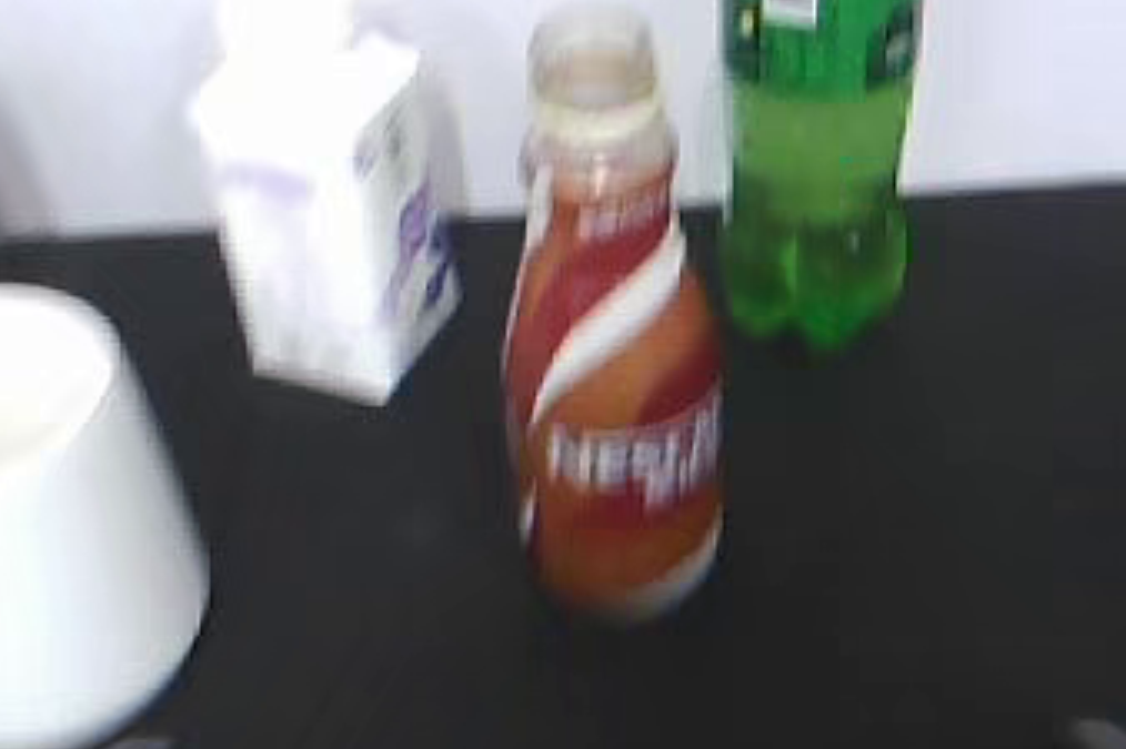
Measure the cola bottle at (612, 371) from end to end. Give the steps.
True size ≈ 15.6 cm
Opposite edges: (612, 11), (612, 617)
Size in pixels = 617 - 11 = 606 px
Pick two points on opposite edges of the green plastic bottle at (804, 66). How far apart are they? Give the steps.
True size ≈ 5.4 cm
Opposite edges: (727, 66), (914, 66)
Size in pixels = 914 - 727 = 187 px
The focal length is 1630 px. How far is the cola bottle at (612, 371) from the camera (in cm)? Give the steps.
Distance = focal length * true size / size in pixels = 1630 * 15.6 / 606 = 42.0 cm
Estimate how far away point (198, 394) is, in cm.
51.7
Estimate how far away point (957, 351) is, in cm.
50.9
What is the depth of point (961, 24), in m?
0.567
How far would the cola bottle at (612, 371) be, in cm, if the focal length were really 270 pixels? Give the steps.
Distance = focal length * true size / size in pixels = 270 * 15.6 / 606 = 7.0 cm
